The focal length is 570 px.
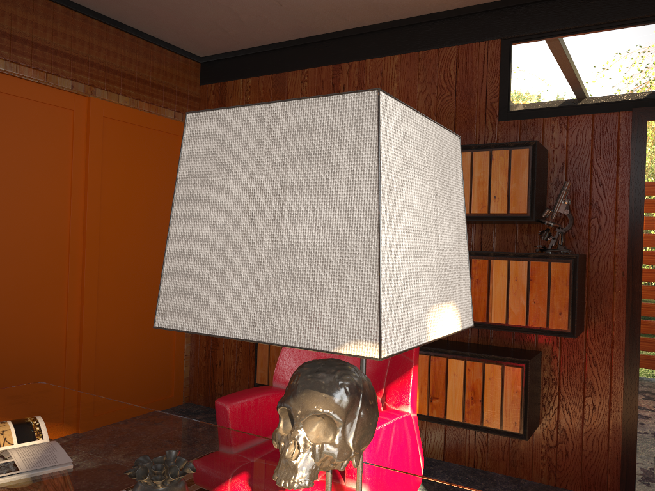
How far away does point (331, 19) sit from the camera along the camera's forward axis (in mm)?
3436

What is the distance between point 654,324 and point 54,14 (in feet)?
18.6

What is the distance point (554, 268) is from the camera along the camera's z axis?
265 cm

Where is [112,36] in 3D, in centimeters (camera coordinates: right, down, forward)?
(-135, -131, 356)

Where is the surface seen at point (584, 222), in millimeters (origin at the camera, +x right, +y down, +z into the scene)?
(1306, -115, 2884)

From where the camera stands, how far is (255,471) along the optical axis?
1413 mm

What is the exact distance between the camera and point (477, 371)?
283 cm

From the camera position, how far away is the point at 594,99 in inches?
114

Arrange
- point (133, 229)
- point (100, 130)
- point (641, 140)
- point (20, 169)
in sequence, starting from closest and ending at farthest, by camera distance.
point (641, 140) < point (20, 169) < point (100, 130) < point (133, 229)

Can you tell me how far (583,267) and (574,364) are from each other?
51 centimetres

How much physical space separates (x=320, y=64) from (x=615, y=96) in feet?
5.83

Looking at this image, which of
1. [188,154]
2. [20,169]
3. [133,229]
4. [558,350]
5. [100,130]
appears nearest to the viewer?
[188,154]

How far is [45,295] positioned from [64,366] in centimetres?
45

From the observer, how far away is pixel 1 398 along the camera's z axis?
197 cm

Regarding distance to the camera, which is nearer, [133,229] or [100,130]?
[100,130]

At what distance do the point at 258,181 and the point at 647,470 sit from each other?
343cm

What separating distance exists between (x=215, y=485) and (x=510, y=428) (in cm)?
185

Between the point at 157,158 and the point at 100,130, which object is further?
the point at 157,158

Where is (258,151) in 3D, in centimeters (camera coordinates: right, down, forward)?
(-8, -11, 66)

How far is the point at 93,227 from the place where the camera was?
11.5ft

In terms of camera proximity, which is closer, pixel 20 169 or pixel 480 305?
pixel 480 305

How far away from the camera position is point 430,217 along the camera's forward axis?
70 cm

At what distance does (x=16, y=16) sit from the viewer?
3.04m
